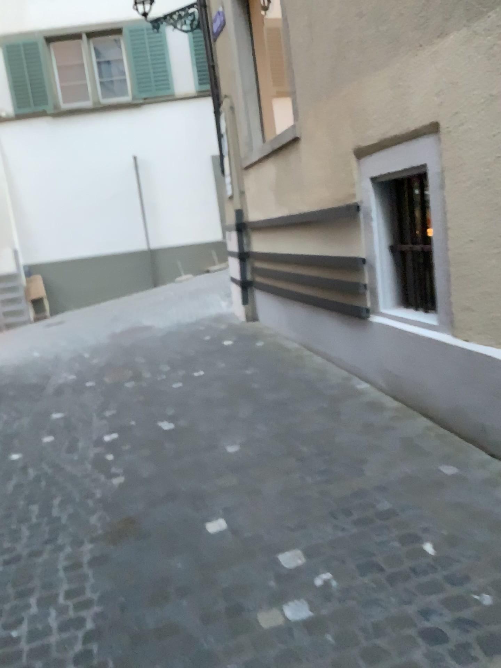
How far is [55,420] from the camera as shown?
4.67m

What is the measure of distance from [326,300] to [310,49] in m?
1.96

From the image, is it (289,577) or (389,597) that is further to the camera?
(289,577)

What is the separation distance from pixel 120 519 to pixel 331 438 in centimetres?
129

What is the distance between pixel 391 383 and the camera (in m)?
3.82

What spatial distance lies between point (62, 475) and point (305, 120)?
3249 millimetres

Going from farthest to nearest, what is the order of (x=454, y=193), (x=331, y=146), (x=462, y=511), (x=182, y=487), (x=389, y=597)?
(x=331, y=146)
(x=182, y=487)
(x=454, y=193)
(x=462, y=511)
(x=389, y=597)

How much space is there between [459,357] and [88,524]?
2.11 meters

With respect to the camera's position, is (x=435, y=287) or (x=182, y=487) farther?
(x=435, y=287)

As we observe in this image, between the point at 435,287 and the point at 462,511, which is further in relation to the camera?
the point at 435,287

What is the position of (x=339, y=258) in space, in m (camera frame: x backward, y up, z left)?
(-4.40, 0.54, -0.71)

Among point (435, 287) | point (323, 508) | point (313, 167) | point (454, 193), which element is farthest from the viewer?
point (313, 167)

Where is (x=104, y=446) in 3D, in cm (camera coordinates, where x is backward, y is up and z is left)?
(-388, -83, 100)

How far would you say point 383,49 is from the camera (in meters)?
3.23

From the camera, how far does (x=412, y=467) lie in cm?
283

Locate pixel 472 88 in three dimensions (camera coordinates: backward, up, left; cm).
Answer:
(-253, 107, -101)

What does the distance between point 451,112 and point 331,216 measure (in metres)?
1.81

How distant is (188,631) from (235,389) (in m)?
2.70

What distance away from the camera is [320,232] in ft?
15.6

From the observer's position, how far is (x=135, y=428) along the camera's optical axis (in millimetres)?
4125

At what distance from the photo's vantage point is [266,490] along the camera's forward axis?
287 centimetres

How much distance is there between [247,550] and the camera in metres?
2.38

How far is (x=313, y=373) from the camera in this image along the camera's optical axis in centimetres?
466
